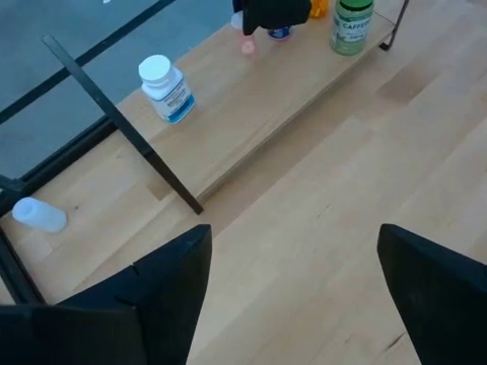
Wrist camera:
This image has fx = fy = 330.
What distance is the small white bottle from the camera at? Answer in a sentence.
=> That's 41.5 cm.
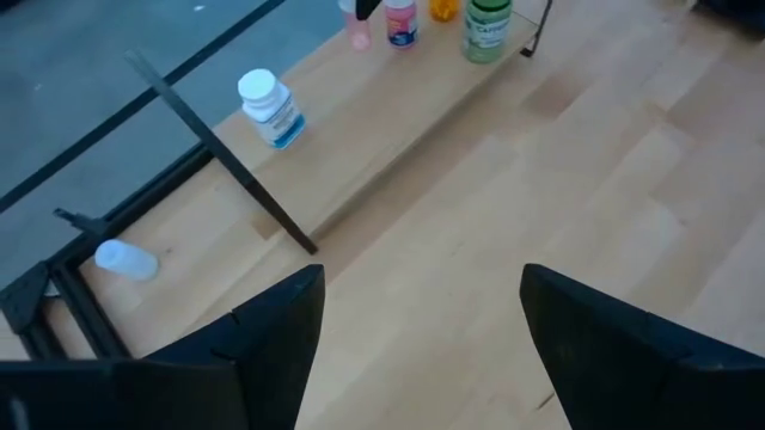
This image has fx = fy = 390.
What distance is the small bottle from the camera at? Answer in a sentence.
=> That's 41.5 cm.
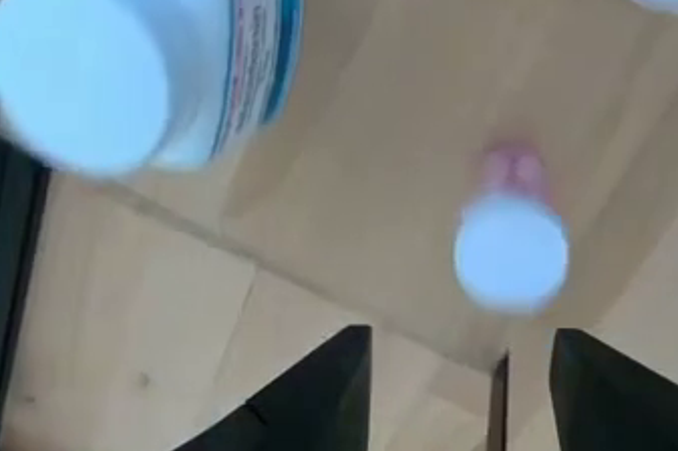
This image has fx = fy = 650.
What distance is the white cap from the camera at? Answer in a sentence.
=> That's 14.8 cm.
